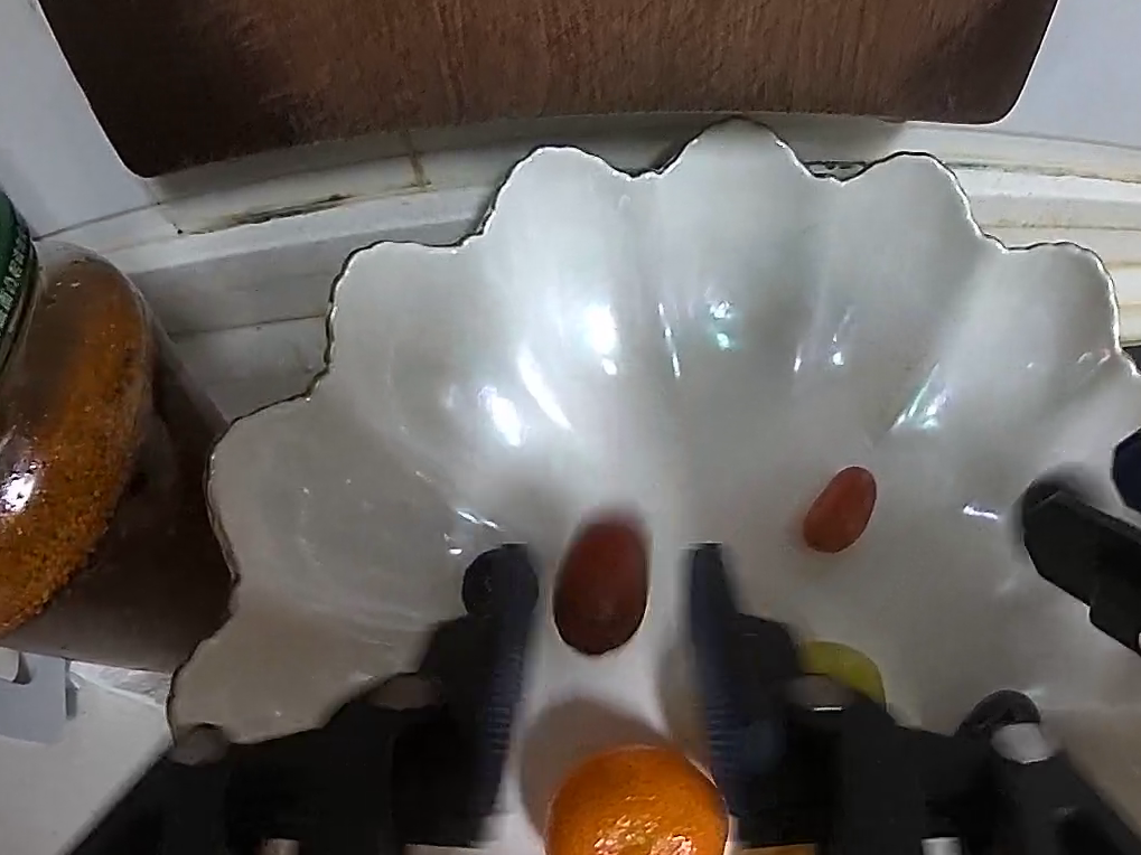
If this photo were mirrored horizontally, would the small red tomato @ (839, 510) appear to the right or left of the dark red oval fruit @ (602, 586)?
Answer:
Left.
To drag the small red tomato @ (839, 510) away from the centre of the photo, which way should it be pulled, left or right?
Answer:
Right.
